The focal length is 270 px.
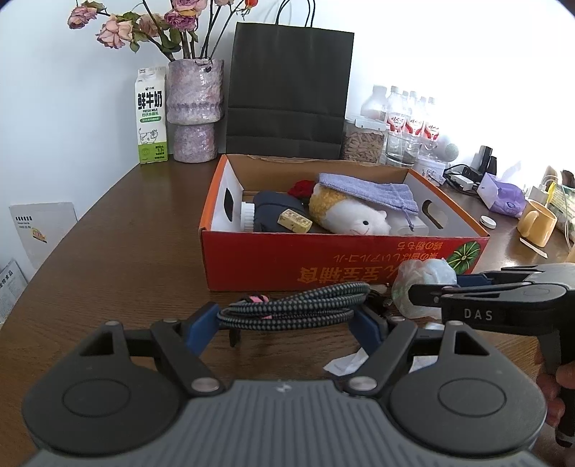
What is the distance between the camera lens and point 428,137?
0.624m

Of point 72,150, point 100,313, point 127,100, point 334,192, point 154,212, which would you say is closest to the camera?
point 100,313

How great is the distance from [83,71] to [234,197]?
0.662 meters

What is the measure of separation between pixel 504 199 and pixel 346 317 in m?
0.669

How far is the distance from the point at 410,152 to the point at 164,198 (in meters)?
0.577

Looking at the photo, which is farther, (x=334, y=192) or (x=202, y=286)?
(x=334, y=192)

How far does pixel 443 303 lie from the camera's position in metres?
0.150

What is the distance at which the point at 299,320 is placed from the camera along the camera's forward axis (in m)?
0.123

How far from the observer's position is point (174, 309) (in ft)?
0.767

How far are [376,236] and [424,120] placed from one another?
58.6 centimetres

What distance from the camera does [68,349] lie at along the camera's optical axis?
0.557 feet

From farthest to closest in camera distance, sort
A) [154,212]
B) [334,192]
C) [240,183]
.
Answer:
[240,183] → [154,212] → [334,192]

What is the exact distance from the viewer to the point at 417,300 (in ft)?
0.671

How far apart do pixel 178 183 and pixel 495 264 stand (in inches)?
22.93

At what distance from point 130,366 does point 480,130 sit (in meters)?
0.995

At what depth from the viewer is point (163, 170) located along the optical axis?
53.2 cm

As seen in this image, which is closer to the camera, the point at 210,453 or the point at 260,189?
the point at 210,453

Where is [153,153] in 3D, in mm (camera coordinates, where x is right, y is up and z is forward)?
(-311, 207, 562)

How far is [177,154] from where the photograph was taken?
571mm

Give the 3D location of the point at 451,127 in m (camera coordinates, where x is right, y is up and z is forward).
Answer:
(0.511, 0.347, 0.655)

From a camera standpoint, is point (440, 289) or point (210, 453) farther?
point (440, 289)

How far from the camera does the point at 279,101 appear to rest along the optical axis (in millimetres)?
517

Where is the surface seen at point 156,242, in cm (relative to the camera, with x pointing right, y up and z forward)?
(-16.4, -0.3, 31.6)
